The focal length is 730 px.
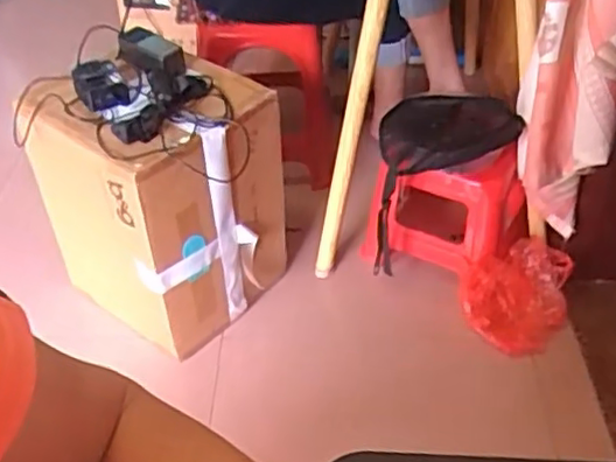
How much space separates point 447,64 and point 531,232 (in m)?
0.637

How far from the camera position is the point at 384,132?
136.5 cm

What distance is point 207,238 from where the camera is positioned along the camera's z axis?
51.58 inches

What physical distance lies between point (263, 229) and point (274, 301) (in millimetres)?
316

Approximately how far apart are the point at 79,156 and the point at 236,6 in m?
0.559

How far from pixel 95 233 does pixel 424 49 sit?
1.026 m

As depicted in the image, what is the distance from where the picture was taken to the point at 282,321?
5.541ft

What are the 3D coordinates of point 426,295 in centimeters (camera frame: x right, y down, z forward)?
(24.6, 13.5, 152.2)

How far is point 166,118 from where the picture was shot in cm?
121.6

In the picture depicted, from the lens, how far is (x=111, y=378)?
396mm

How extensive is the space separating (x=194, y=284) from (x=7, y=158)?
4.838 ft

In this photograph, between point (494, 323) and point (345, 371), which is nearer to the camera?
point (494, 323)

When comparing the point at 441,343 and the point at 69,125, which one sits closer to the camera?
the point at 69,125

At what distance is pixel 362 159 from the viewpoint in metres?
1.633

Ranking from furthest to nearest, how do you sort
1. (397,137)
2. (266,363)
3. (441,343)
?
(266,363) > (441,343) > (397,137)

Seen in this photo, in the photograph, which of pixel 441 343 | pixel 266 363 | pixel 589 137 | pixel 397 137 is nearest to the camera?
pixel 589 137

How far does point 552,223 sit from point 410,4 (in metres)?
0.620

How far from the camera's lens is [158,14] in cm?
210.8

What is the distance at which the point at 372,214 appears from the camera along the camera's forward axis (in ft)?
5.369

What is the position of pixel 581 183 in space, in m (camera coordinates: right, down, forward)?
(0.544, -0.094, 1.455)

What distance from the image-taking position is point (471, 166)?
53.87 inches

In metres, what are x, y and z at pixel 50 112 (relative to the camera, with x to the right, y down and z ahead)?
(-0.437, -0.201, 1.251)

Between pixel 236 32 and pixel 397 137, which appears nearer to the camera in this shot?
pixel 397 137
